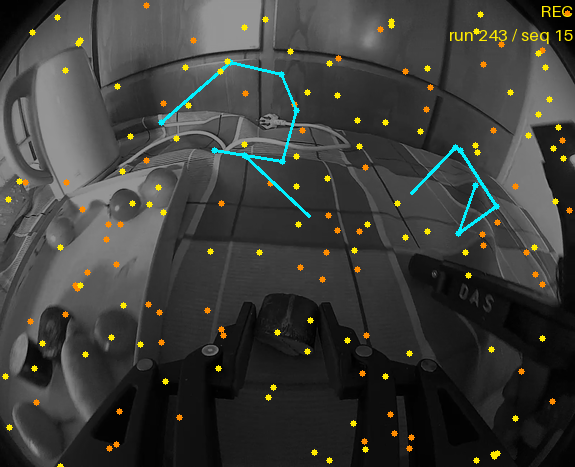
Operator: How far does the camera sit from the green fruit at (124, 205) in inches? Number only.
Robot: 6.3
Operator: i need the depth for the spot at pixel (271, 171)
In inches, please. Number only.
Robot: 9.5
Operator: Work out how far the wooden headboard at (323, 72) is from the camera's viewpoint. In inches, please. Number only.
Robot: 12.3
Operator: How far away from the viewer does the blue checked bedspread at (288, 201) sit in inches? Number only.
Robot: 8.4
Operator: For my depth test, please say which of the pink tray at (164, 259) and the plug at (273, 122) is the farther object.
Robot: plug
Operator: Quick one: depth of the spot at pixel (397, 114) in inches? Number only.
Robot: 14.4
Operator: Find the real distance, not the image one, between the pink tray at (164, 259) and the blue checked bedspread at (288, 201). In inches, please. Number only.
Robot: 5.1
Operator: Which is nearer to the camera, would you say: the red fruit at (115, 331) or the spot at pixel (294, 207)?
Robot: red fruit at (115, 331)
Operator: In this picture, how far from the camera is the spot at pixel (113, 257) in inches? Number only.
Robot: 5.7
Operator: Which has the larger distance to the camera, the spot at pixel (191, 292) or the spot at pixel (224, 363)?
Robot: spot at pixel (191, 292)
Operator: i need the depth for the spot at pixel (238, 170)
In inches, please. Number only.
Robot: 9.3
